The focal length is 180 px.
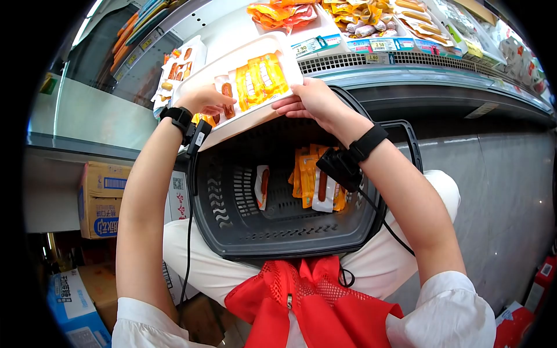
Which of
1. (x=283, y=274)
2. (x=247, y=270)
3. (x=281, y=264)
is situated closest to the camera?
(x=283, y=274)

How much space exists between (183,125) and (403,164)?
32.0cm

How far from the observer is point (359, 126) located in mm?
201

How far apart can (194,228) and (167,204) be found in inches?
8.08

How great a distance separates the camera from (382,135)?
202 millimetres

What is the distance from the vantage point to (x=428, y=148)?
66.9 cm

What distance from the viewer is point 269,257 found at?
1.283 feet

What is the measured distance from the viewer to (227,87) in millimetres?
376

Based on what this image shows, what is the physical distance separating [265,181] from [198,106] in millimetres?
492

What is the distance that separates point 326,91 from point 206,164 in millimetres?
441

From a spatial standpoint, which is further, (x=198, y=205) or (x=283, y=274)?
(x=198, y=205)

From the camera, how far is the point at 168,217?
516 mm

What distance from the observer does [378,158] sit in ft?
0.661

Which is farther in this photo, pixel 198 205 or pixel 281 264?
pixel 198 205

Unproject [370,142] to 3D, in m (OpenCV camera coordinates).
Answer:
(0.091, -0.054, 0.198)

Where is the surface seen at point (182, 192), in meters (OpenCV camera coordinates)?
(-0.452, 0.022, 0.613)

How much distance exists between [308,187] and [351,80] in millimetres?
389

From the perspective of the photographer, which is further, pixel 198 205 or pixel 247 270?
pixel 198 205

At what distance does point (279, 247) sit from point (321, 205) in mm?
268

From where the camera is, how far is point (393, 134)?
0.602 m

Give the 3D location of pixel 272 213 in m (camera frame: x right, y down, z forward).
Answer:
(-0.097, 0.112, 0.744)

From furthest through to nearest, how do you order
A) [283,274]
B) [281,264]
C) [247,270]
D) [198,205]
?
[198,205]
[247,270]
[281,264]
[283,274]

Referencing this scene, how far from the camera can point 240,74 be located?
0.359 m
